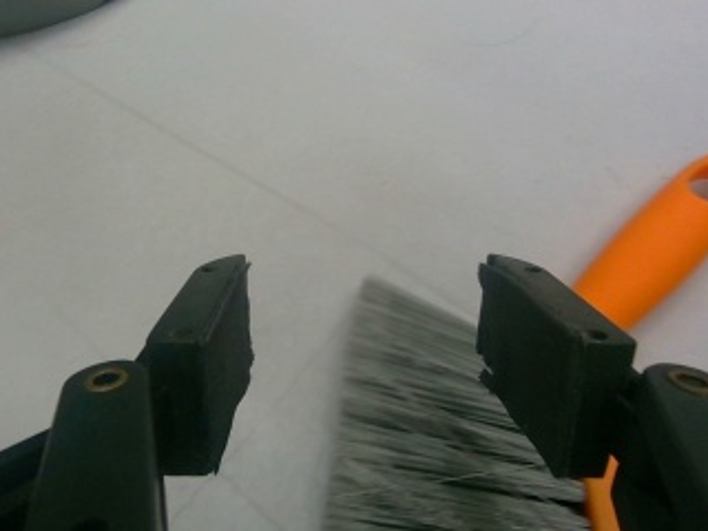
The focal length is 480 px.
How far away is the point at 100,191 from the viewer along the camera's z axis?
21.0 cm

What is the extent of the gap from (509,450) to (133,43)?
287mm

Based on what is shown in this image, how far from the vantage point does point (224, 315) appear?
0.079 metres

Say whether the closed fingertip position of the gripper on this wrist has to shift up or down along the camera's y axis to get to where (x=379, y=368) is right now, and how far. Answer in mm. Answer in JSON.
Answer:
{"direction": "down", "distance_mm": 28}

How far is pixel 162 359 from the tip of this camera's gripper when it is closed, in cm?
5.4

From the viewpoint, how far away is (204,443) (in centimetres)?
7.0

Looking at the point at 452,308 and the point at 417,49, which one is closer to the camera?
the point at 452,308

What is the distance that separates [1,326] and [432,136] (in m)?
0.194

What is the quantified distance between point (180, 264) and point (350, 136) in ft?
0.318

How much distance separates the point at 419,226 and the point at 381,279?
29mm

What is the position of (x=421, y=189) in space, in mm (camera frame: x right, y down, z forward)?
(28, -32, 204)

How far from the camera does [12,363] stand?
0.540 ft

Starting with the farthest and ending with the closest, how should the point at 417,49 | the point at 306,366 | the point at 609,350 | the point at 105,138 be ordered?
the point at 417,49, the point at 105,138, the point at 306,366, the point at 609,350

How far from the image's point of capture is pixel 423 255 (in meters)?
0.185

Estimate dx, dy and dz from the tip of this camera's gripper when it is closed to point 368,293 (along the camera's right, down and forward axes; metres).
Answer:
(0.004, 0.004, 0.064)

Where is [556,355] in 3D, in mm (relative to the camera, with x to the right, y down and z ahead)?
(31, 14, 75)

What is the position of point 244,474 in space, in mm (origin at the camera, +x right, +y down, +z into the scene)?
(-33, 63, 144)

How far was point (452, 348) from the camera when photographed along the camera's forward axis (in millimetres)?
165

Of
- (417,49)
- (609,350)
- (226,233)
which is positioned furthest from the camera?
(417,49)

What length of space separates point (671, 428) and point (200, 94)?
24.5 cm

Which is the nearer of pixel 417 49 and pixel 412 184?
pixel 412 184

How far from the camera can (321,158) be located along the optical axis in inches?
8.51

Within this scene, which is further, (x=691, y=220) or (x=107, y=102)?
(x=107, y=102)

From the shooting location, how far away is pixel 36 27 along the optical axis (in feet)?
0.936

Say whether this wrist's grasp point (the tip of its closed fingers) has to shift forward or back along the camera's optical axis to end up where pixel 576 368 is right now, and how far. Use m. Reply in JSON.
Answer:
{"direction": "back", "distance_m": 0.041}

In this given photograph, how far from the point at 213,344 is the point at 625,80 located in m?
0.244

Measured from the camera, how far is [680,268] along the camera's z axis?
6.61 inches
